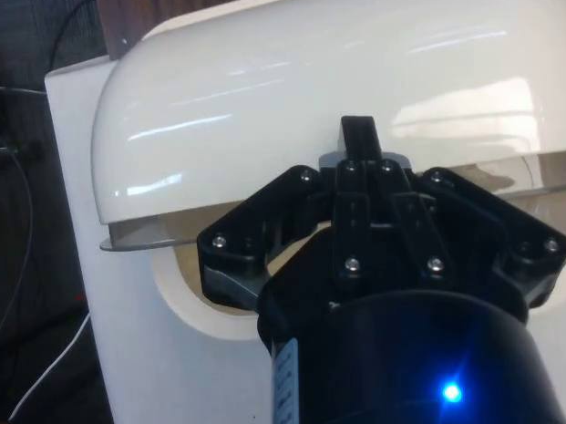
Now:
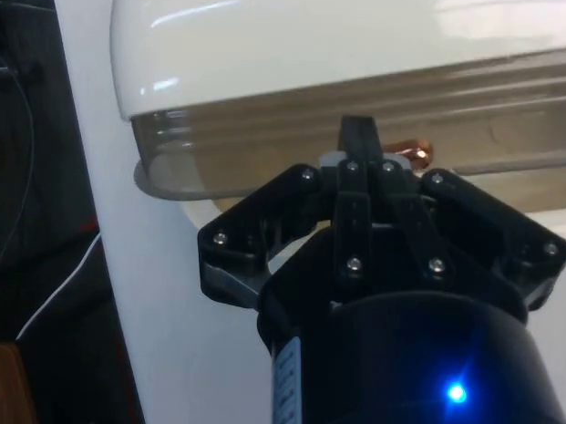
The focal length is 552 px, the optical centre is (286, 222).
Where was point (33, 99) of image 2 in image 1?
[32, 176]
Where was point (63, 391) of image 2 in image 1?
out of view
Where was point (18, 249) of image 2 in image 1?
[16, 321]
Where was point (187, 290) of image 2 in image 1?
[173, 367]
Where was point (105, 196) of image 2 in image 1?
[94, 279]
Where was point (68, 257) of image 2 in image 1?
[64, 329]
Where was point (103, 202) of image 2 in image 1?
[93, 285]
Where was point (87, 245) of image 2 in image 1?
[82, 316]
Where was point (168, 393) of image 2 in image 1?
out of view
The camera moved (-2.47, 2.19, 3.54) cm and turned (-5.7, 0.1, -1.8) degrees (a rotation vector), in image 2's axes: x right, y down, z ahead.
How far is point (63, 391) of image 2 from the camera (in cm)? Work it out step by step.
In image 1: out of view, so can't triangulate
Estimated depth: about 160.9 cm
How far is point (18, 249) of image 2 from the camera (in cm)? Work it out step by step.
In image 1: (16, 321)
Lens distortion: small
Corrected for the turn = (16, 321) rotated by (5.7, -0.1, 1.8) degrees = (16, 257)
Disparity in y = 257 - 249 = 8 px, too small to triangulate
Estimated depth: about 152.2 cm
